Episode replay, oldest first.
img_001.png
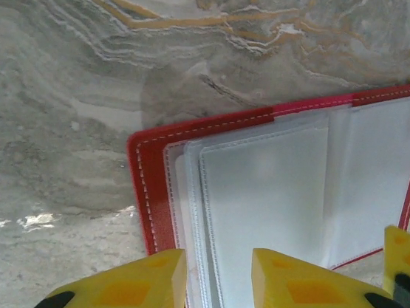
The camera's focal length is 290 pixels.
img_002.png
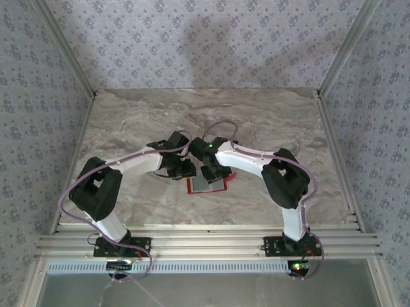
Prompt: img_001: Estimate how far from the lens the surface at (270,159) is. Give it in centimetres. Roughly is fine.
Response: 12

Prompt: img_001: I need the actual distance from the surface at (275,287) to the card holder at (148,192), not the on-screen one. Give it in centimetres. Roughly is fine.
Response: 6

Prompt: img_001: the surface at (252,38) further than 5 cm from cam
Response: yes

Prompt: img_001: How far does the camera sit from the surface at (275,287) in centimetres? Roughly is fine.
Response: 6

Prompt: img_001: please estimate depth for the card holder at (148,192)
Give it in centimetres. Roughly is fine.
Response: 10

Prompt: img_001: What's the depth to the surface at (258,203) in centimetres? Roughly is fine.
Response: 12

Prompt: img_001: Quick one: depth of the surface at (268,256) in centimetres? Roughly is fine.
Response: 8

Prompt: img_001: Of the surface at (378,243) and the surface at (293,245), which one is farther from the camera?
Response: surface at (378,243)

